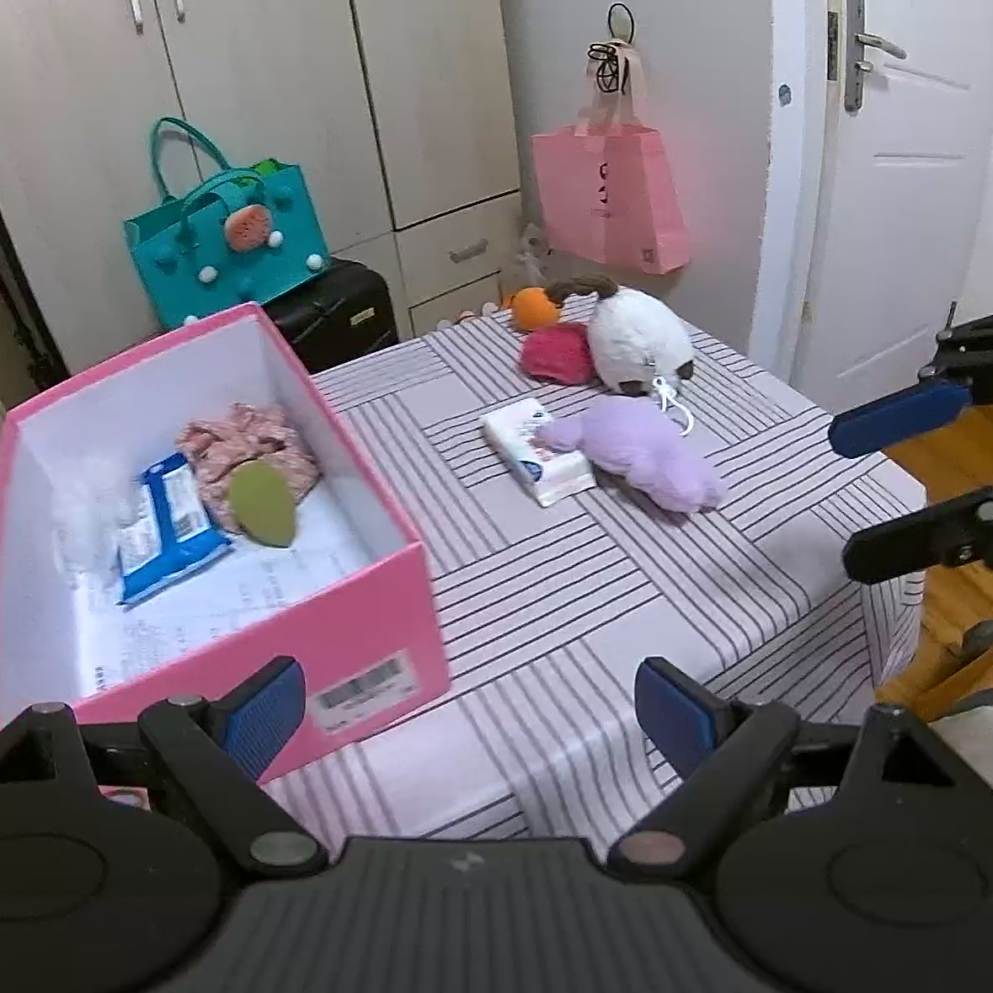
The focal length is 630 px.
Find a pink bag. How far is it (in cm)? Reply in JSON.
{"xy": [605, 180], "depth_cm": 101.4}
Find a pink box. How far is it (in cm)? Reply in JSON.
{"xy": [352, 583], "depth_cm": 22.3}
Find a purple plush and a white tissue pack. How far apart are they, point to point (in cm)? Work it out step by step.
Purple plush: pixel (623, 435), depth ≈ 37.6 cm
White tissue pack: pixel (552, 477), depth ≈ 38.8 cm
Offset in the image plane ≈ 5.0 cm
Depth offset = 38.8 - 37.6 = 1.2 cm
Distance = √(offset in the image plane² + depth offset²) = √(5.0² + 1.2²) = 5.1 cm
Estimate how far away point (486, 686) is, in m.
0.31
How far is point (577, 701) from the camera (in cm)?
29.7
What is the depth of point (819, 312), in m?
0.99
